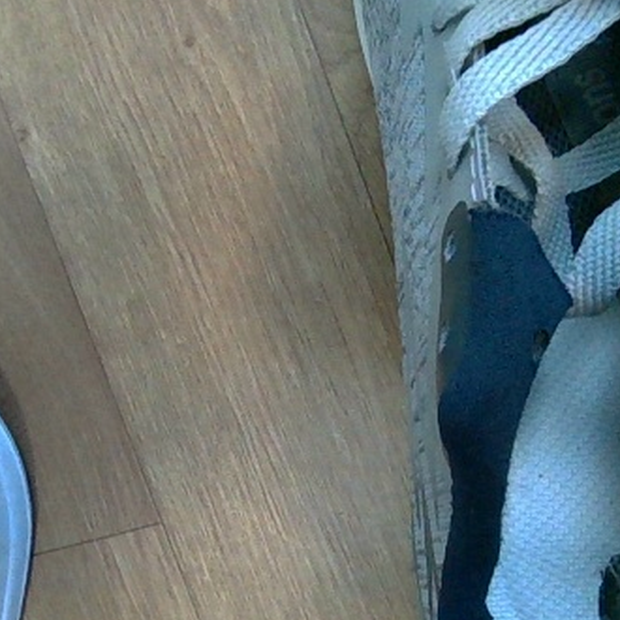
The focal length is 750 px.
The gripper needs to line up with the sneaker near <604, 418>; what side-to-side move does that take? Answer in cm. 7.6 centimetres to the right
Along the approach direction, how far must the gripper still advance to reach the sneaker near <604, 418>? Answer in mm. about 66 millimetres
